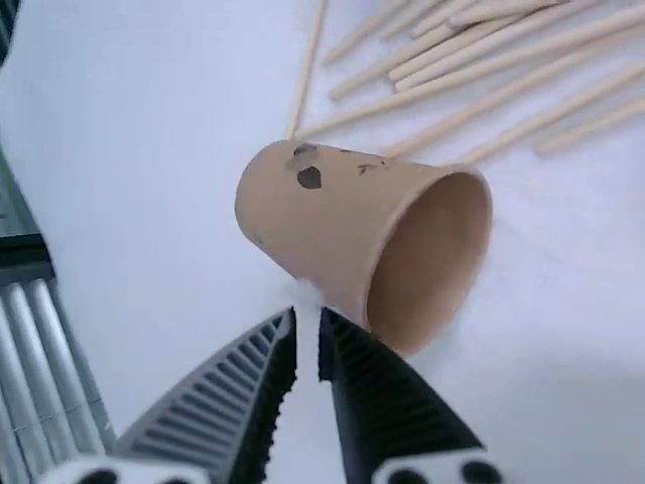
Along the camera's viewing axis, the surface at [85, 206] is 0.443 meters out.
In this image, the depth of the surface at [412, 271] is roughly 0.193 meters.
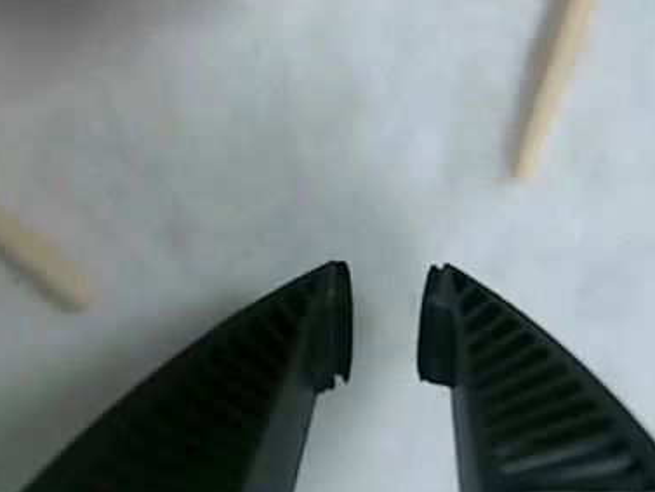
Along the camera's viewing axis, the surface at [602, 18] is 0.138 meters out.
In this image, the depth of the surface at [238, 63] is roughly 0.136 meters.
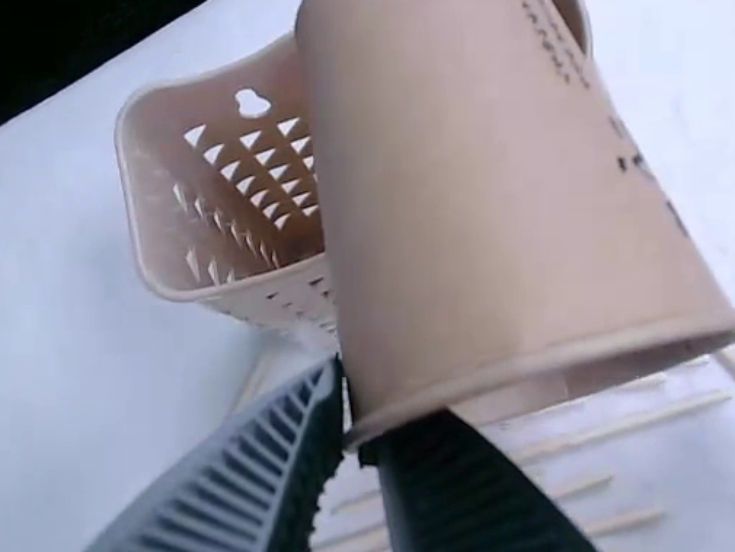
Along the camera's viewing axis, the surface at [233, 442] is 0.103 meters out.
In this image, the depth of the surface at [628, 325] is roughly 0.091 meters.
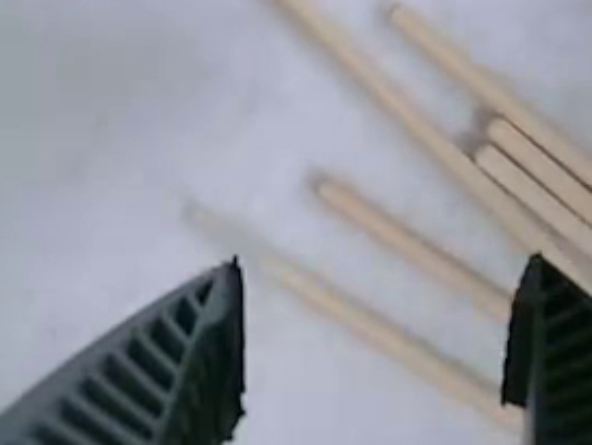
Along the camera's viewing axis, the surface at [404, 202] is 0.209 meters out.
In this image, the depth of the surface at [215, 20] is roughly 0.215 meters.
